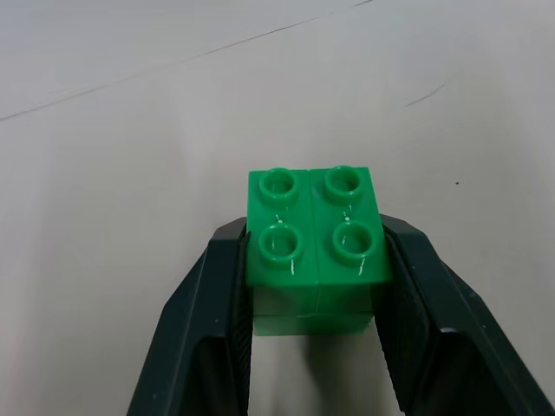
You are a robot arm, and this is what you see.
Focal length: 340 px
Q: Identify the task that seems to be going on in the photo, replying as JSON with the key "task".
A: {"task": "grasping a green toy block"}
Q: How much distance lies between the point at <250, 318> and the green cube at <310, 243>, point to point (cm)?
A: 2.2cm
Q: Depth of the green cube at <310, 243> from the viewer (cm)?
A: 7.8cm
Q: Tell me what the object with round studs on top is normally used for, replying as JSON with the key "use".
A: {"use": "building toy structures by connecting it with other bricks"}
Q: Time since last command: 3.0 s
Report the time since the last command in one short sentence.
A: The time since the last command is 3.0 s.
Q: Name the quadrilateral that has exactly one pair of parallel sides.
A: A trapezoid (trapezium)
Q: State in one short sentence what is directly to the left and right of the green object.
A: The green object is between two black gripper fingers.
